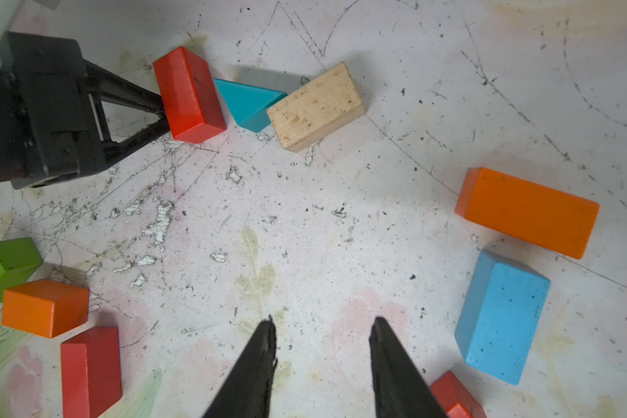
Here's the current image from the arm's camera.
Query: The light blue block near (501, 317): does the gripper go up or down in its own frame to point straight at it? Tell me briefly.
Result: You'd move down.
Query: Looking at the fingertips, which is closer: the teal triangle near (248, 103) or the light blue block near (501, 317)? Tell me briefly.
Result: The answer is the light blue block.
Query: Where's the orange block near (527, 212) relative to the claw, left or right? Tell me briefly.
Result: My answer: right.
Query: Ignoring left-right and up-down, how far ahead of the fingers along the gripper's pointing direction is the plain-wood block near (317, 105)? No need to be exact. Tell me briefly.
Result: Looks like 5 in.
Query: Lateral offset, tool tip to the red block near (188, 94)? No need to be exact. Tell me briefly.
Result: Roughly 4 in to the left.
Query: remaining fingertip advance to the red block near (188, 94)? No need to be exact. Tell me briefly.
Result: The red block near (188, 94): 6 in.
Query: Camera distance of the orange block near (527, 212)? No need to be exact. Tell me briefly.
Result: Approximately 6 in.
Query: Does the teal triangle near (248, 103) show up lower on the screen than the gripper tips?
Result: No.
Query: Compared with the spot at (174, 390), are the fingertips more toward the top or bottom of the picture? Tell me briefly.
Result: The fingertips are nearer the top of the picture than the spot at (174, 390).
